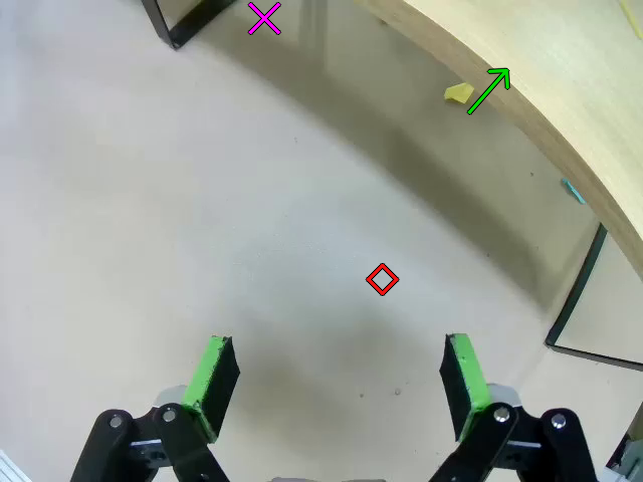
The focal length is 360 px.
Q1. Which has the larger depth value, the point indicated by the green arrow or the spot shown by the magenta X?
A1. The spot shown by the magenta X

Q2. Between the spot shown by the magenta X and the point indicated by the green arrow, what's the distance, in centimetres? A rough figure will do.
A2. 24 cm

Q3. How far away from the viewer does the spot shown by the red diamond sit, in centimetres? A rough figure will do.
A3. 25 cm

